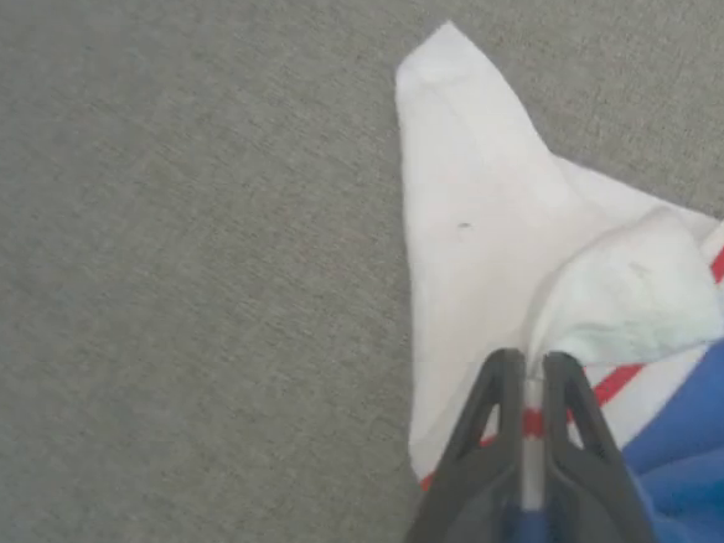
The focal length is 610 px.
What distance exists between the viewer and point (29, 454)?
6.23 inches

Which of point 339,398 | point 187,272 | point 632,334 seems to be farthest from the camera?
point 187,272

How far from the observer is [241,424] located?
15.0cm

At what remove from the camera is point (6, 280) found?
179 millimetres

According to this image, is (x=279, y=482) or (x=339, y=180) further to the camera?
(x=339, y=180)

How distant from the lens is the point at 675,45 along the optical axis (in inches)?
6.58

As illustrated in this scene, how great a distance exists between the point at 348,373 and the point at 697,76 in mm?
127

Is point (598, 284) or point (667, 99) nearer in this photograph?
point (598, 284)

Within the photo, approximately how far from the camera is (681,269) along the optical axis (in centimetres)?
12.5

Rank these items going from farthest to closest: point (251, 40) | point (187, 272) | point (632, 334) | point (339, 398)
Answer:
point (251, 40), point (187, 272), point (339, 398), point (632, 334)

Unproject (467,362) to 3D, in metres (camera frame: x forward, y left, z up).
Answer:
(0.136, -0.024, -0.021)

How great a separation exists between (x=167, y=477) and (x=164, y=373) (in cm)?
2.5

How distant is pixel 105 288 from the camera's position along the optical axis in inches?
6.75

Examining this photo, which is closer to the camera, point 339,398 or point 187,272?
point 339,398

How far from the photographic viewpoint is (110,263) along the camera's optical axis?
0.174 meters

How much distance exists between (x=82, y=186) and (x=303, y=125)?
0.200 feet

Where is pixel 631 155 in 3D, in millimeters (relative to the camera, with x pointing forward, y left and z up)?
(155, -71, 32)

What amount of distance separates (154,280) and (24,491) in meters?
0.056

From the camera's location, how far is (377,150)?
0.171 metres

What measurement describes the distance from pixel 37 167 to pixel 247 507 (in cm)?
11.3

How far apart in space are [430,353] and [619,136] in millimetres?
79

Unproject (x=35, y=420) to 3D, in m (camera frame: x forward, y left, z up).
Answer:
(0.161, 0.076, -0.036)

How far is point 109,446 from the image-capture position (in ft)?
0.507
